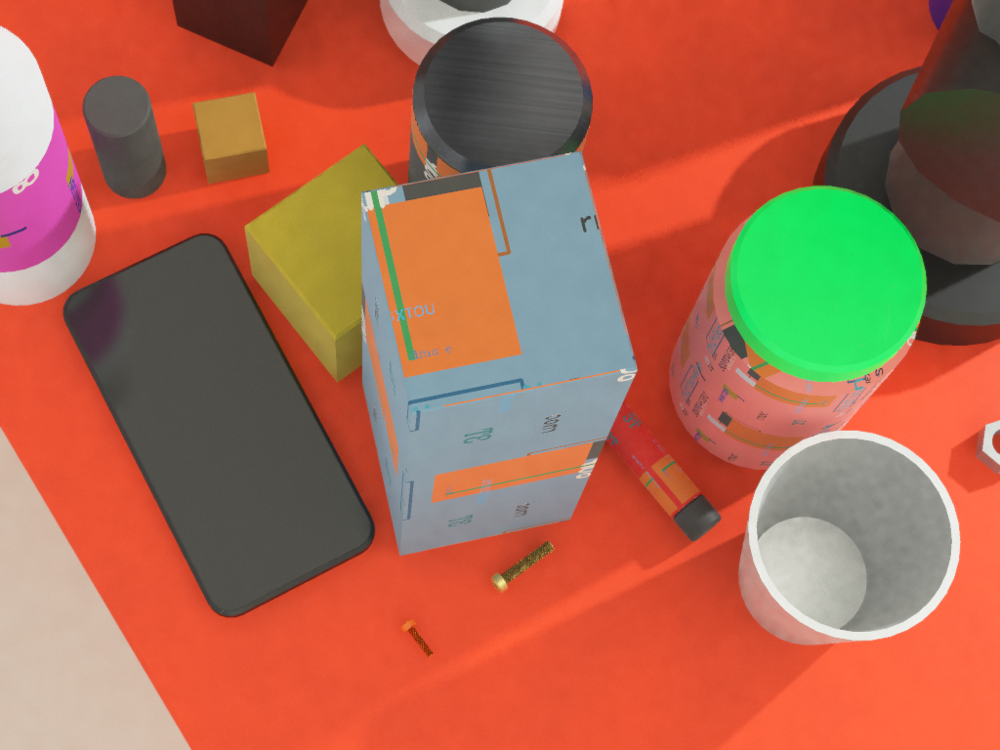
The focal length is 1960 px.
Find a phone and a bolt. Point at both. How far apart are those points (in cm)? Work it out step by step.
Phone: pixel (219, 425), depth ≈ 78.7 cm
Bolt: pixel (520, 566), depth ≈ 78.0 cm
Difference in the image plane ≈ 13.3 cm
Depth difference = 78.7 − 78.0 = 0.7 cm
Distance = √(difference in the image plane² + depth difference²) = √(13.3² + 0.7²) = 13.3 cm
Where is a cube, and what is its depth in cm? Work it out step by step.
Pixel: (231, 138)
Opposite edges: (223, 97), (239, 178)
Size in pixels = √((239 − 223)² + (178 − 97)²) = 83 px
Actual size ≈ 3.4 cm
Depth = focal length × actual size / size in pixels = 1960 × 3.4 / 83 = 80.3 cm
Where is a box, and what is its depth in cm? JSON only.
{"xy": [488, 348], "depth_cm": 59.3}
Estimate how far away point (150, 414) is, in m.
0.79
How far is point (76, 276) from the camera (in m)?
0.81
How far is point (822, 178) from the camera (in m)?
0.81
